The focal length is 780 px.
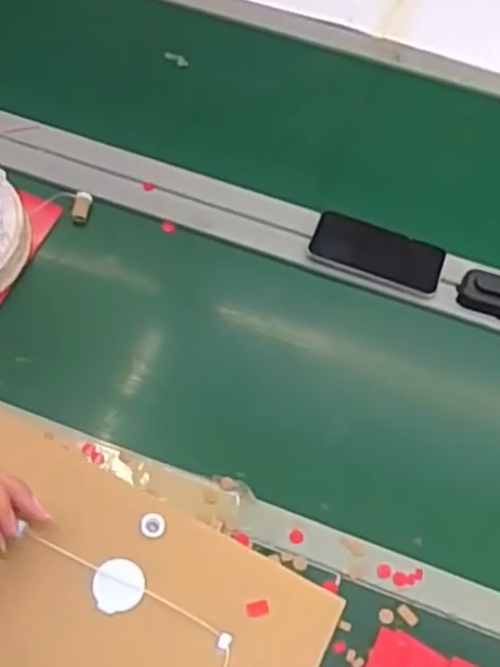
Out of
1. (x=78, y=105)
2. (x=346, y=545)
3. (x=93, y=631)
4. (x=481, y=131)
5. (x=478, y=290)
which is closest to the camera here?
(x=93, y=631)

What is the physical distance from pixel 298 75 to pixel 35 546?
35.86 inches

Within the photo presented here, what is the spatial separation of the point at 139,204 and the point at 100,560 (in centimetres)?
64.1

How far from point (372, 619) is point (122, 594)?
400 millimetres

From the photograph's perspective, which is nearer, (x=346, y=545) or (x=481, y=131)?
(x=346, y=545)

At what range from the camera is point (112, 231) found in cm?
95.6

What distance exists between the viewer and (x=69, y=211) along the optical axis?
3.141 ft

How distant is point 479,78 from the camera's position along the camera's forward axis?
114.9cm

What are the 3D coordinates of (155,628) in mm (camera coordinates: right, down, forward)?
(-48, 151, 386)

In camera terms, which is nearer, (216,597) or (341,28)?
(216,597)

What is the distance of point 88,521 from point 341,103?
85.7 cm

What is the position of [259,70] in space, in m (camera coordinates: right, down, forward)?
(0.011, -0.373, 1.152)

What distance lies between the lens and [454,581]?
0.751m

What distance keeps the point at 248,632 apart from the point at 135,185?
699mm

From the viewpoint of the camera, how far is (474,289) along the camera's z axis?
0.920 meters

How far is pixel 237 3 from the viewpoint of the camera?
1.203 metres

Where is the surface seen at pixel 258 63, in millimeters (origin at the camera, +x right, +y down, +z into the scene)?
(10, -384, 1154)

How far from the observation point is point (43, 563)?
392 millimetres

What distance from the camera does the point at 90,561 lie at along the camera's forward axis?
0.396 meters

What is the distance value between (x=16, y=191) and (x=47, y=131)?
12.3cm

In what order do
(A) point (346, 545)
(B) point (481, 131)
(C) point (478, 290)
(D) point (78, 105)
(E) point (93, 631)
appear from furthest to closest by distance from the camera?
(D) point (78, 105) → (B) point (481, 131) → (C) point (478, 290) → (A) point (346, 545) → (E) point (93, 631)

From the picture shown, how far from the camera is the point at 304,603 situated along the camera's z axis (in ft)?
1.329

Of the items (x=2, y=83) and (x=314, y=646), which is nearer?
(x=314, y=646)
